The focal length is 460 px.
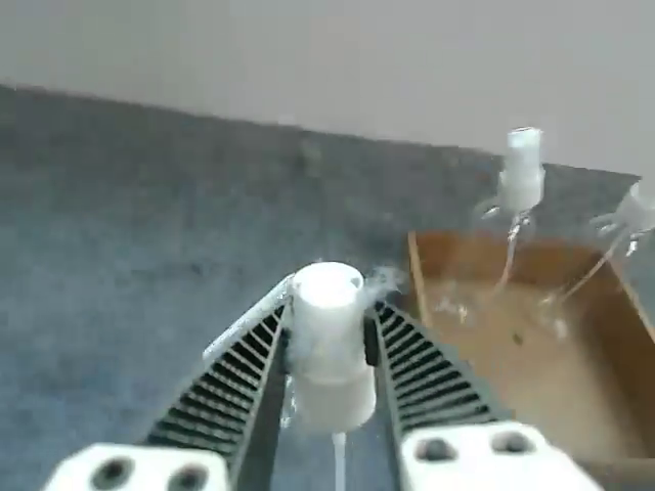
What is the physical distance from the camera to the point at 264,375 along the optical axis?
0.332 ft

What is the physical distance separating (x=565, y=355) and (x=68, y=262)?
357 millimetres

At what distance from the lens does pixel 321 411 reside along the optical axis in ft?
0.438

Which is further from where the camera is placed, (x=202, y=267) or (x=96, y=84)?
(x=96, y=84)

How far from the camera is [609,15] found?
379 mm

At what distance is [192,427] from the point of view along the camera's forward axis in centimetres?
8.6

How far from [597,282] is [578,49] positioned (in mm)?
205

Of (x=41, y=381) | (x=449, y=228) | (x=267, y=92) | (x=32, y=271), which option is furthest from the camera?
(x=267, y=92)

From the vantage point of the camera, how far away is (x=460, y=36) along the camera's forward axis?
15.78 inches

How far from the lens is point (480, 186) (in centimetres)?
45.3

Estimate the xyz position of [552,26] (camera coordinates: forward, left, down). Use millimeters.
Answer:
(389, -189, -184)

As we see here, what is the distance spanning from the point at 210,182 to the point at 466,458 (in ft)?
1.213

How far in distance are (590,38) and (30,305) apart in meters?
0.478

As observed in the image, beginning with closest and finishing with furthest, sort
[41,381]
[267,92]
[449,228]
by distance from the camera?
[41,381] → [449,228] → [267,92]

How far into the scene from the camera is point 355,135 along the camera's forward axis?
47.4cm

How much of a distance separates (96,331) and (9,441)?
0.074 meters

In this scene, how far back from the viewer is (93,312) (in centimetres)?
30.5

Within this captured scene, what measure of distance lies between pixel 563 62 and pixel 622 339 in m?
0.245

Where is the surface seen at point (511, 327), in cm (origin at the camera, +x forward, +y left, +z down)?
(33.5, -13.3, 5.9)

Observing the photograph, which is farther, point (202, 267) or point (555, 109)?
point (555, 109)

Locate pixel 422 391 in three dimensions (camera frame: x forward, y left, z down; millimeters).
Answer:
(92, -19, 29)

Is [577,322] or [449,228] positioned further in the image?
[449,228]

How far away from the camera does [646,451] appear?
0.280 metres
